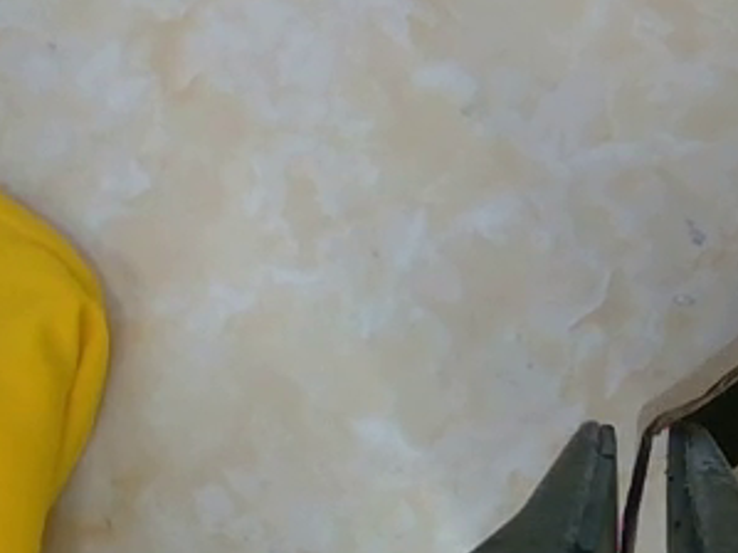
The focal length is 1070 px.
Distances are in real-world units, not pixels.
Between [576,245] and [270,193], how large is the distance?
0.119m

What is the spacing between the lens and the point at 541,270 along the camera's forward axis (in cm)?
38.8

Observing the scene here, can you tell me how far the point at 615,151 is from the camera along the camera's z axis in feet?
1.273

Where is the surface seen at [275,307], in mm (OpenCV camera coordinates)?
(-32, 12, 417)

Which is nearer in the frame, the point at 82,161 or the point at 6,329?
the point at 6,329

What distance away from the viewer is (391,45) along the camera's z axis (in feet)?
1.391

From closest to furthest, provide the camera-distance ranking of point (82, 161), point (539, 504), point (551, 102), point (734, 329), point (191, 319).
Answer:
point (539, 504) → point (734, 329) → point (551, 102) → point (191, 319) → point (82, 161)

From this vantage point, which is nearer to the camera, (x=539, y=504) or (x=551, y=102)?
(x=539, y=504)

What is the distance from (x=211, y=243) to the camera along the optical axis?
430 mm

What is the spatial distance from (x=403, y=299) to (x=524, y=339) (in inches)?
1.88

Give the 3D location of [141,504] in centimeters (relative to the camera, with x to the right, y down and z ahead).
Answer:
(-7.9, 8.4, 41.8)

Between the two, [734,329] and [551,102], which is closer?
[734,329]

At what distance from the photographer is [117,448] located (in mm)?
425

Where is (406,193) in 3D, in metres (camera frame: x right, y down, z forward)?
(0.015, -0.031, 0.410)

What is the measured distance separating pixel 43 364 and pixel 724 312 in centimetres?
23.6

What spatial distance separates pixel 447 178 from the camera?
0.406 meters

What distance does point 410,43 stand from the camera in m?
0.422

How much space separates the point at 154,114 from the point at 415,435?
164 millimetres

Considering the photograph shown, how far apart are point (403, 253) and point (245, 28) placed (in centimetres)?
11.3

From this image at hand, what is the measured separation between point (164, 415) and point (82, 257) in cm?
7.0

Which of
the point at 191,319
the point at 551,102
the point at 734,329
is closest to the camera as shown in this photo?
the point at 734,329

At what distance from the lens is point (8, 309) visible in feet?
1.340

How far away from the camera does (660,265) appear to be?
0.374 meters
